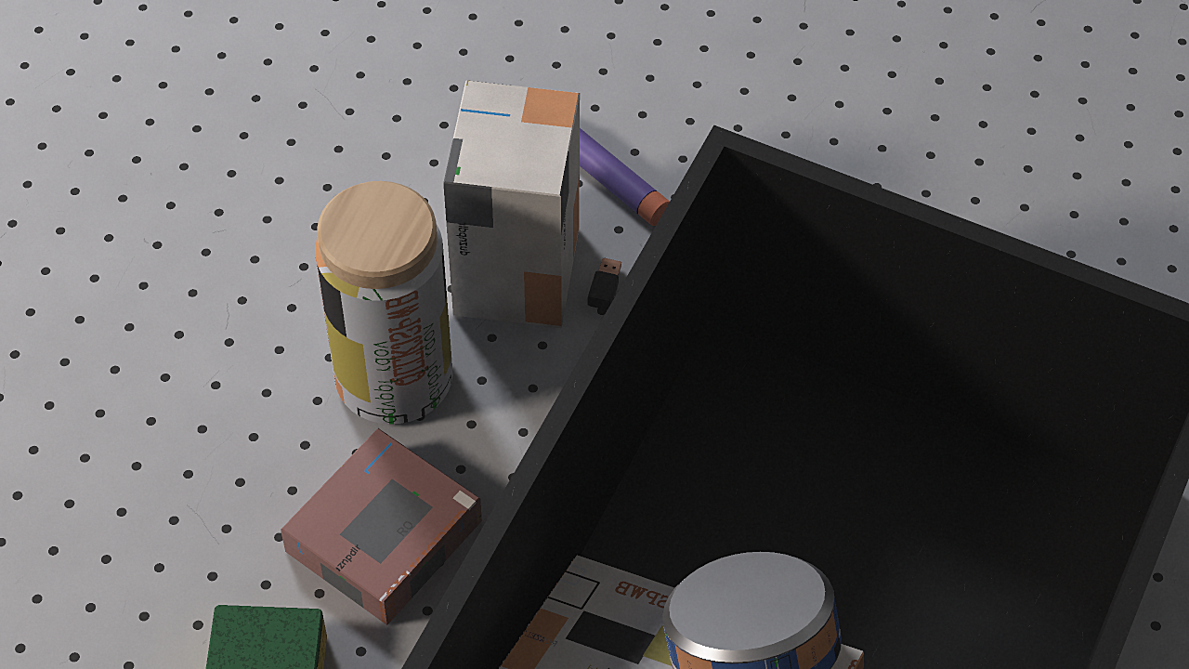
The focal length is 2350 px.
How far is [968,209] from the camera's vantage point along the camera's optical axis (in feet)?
4.778

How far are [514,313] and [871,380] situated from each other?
0.705 feet

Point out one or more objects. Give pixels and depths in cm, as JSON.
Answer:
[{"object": "box", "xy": [513, 203], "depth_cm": 130.6}, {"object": "jar", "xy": [385, 301], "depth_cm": 125.5}]

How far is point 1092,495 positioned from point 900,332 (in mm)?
146

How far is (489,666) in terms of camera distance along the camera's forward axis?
47.73 inches

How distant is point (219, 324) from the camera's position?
1404 mm

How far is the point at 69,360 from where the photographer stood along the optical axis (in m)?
1.389

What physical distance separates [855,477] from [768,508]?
55mm

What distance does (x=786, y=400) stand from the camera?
4.510ft

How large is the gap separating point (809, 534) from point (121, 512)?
1.280 ft

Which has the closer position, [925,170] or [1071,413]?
[1071,413]

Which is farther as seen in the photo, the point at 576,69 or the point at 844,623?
the point at 576,69

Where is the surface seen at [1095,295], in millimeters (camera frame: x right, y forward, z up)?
(261, 1223, 21)

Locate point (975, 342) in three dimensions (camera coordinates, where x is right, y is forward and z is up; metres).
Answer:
(0.212, 1.303, -0.004)

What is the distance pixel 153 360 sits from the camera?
139.0 cm

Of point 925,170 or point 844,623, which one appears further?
point 925,170

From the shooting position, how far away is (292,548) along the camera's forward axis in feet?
4.290

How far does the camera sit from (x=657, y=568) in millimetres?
1313
